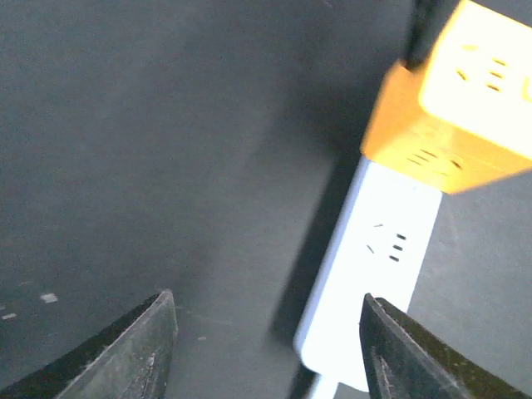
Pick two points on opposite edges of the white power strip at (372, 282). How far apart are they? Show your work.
True size ≈ 4.9 cm
Opposite edges: (322, 263), (410, 296)
Size in the image = √((410 - 322)² + (296 - 263)²) = 94 px
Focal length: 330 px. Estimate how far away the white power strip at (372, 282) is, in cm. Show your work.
Distance = focal length · true size / size in the image = 330 · 4.9 / 94 = 17.2 cm
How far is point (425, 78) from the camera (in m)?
0.131
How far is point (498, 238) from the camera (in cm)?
21.4
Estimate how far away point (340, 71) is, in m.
0.221
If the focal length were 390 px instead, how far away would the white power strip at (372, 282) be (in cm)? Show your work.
Distance = focal length · true size / size in the image = 390 · 4.9 / 94 = 20.3 cm
